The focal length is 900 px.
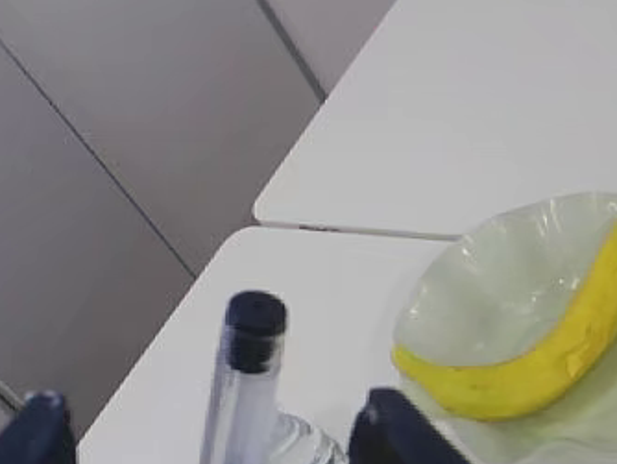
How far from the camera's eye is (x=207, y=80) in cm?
165.2

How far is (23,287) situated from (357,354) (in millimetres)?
807

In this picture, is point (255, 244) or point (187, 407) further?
point (255, 244)

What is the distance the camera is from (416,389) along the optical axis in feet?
2.039

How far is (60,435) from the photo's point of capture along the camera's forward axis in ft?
0.336

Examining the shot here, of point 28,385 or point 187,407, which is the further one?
point 28,385

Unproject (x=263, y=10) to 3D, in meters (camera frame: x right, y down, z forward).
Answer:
(-0.086, -0.421, 1.718)

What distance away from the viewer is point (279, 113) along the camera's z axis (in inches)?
69.94

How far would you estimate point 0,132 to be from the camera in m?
1.375

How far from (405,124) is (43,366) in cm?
77.4

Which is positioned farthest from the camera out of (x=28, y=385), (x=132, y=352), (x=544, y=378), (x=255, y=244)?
(x=132, y=352)

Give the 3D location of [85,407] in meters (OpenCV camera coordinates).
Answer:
(-0.374, 0.296, 1.497)

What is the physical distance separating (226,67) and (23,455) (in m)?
1.619

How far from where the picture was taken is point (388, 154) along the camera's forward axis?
0.932m

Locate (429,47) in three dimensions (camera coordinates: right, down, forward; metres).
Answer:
(0.135, -0.208, 1.041)

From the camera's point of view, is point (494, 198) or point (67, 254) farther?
point (67, 254)

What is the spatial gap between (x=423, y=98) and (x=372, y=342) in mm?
325

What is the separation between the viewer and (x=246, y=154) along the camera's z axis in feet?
5.721

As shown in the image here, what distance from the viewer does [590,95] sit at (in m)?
0.843

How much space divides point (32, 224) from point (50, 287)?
0.354 ft

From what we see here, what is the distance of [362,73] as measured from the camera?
1071 mm

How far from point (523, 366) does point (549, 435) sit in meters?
0.048

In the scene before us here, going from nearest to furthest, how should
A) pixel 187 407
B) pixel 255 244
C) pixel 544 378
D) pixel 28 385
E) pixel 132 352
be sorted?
pixel 544 378 → pixel 187 407 → pixel 255 244 → pixel 28 385 → pixel 132 352
